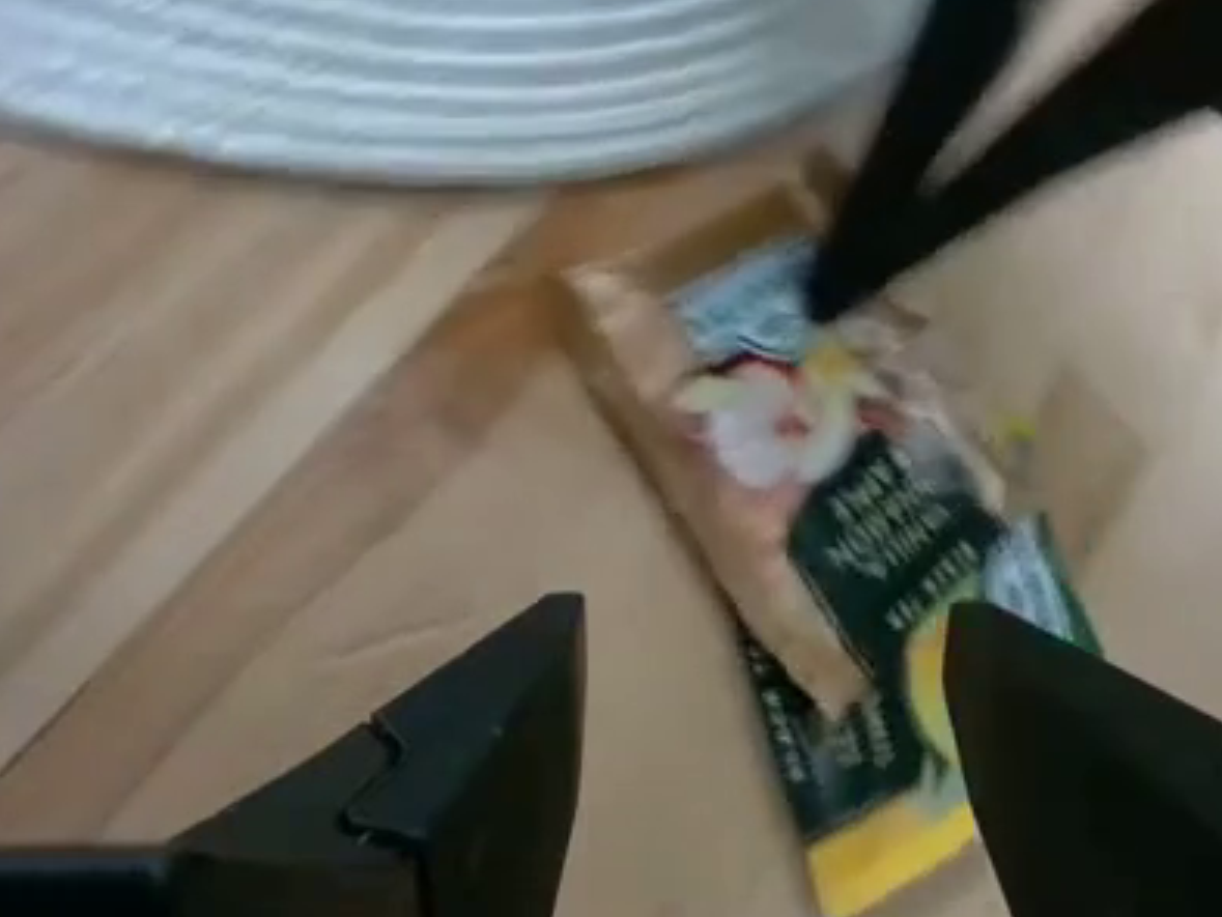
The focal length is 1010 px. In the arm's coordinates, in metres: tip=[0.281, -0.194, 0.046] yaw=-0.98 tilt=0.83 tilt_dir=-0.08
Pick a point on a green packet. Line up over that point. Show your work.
Green packet: pixel (869, 775)
Going straight down, the gripper lands at: (614, 672)
Offset right in the picture ≈ 0.043 m
Offset up in the picture ≈ -0.015 m
Picture right, in the arm's axes = (cos(yaw), sin(yaw)) = (cos(-0.98), sin(-0.98)) = (0.557, -0.830)
Picture up, in the arm's axes = (-sin(yaw), cos(yaw)) = (0.830, 0.557)
Move = offset right × picture right + offset up × picture up = 0.043 × (0.557, -0.830) + (-0.015) × (0.830, 0.557) = (0.012, -0.044) m
Target = tip + move = (0.281, -0.194) + (0.012, -0.044) = (0.293, -0.238) m
Length of the move = √(0.012² + (-0.044)²) = 0.046 m
Lined up before the move (within 0.02 m)? 0.046 ≥ 0.02, so no
